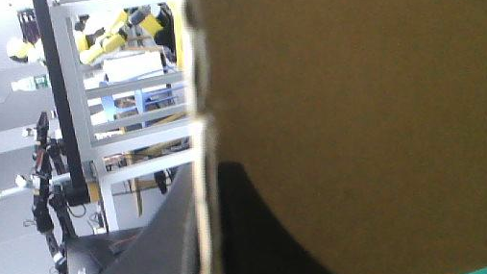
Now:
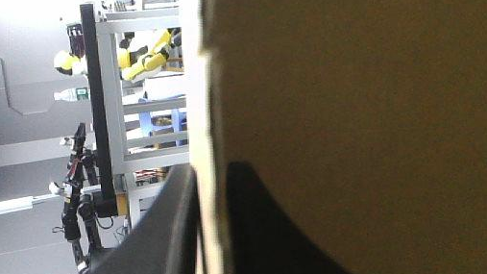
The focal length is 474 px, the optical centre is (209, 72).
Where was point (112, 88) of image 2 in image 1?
[73, 75]
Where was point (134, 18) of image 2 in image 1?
[88, 0]
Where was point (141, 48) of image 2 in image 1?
[98, 30]
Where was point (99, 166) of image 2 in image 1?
[66, 155]
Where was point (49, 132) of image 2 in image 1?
[8, 122]
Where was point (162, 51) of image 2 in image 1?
[120, 31]
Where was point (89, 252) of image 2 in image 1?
[64, 242]
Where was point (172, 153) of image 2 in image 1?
[139, 135]
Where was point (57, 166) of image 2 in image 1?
[20, 158]
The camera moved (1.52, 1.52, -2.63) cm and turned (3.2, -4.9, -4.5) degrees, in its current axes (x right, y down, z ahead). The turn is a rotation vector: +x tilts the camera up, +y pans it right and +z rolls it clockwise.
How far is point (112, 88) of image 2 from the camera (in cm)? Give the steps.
Match in image 1: (73, 75)
Lens distortion: small
With the camera's turn undone = (73, 75) rotated by (-3.2, 4.9, 4.5) degrees = (115, 92)
Parallax in y = 92 - 88 = 4 px, too small to triangulate
Estimated depth ≈ 197.4 cm
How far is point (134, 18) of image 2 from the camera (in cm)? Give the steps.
Match in image 1: (88, 0)
Lens distortion: small
With the camera's turn undone = (88, 0) rotated by (-3.2, 4.9, 4.5) degrees = (136, 20)
Parallax in x = 136 - 134 = 2 px, too small to triangulate
Estimated depth ≈ 212.5 cm
